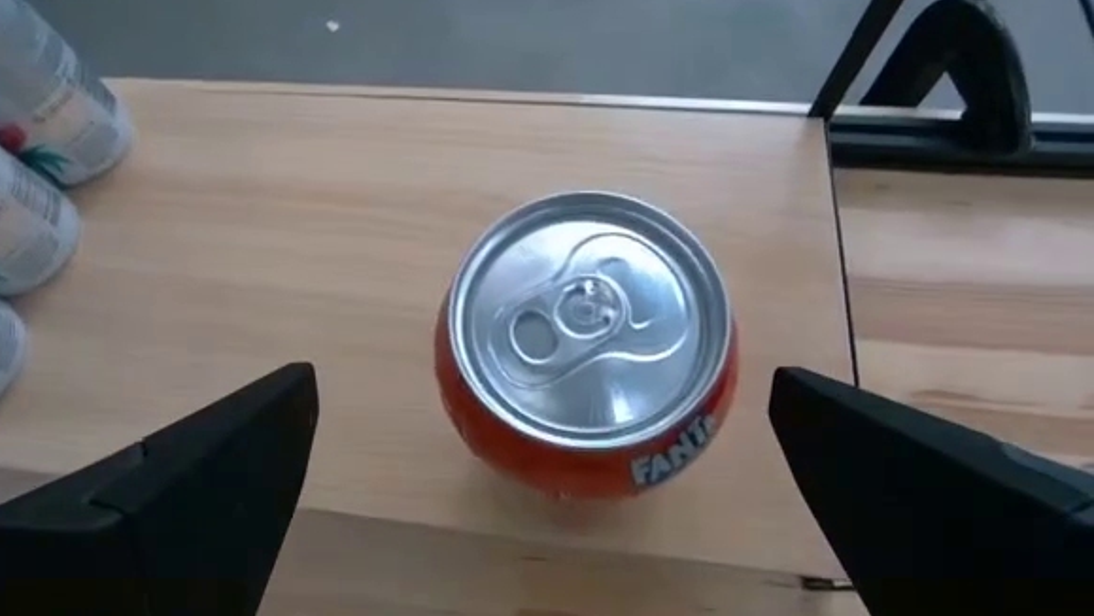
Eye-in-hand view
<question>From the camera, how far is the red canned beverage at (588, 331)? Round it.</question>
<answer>It's roughly 6 in from the lens.</answer>
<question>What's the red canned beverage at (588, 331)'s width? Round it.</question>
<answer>3 in wide.</answer>
